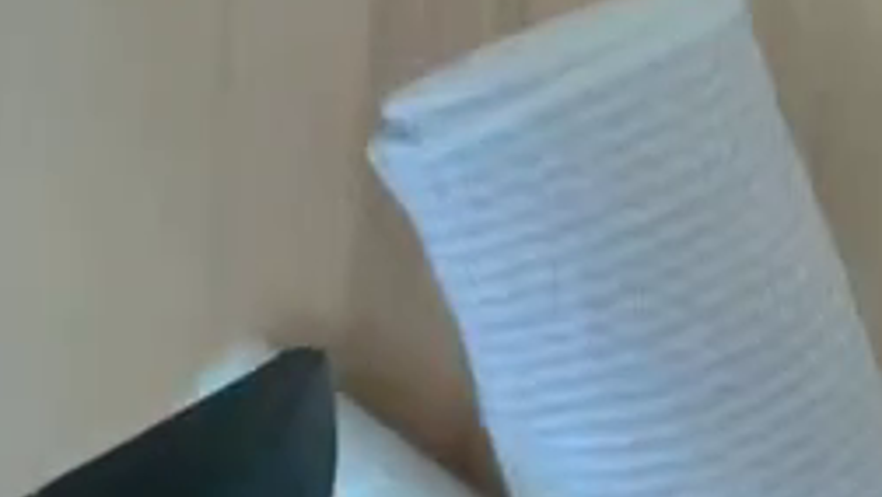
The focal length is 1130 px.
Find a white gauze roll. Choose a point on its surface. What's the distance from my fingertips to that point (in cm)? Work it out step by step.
Where the fingertips would meet: pixel (699, 404), depth: about 10.9 cm
White gauze roll: pixel (586, 162), depth: about 13.0 cm
Forward = object depth - fingertip depth = 13.0 - 10.9 = 2.1 cm
Right of the fingertips: about -1.1 cm
Down from the fingertips: about -2.4 cm
Straight-line distance = sqrt(forward^2 + right^2 + down^2) = sqrt(2.1^2 + (-1.1)^2 + (-2.4)^2) = 3.4 cm
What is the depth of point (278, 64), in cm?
17.2
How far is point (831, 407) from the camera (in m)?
0.148
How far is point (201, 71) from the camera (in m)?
0.173
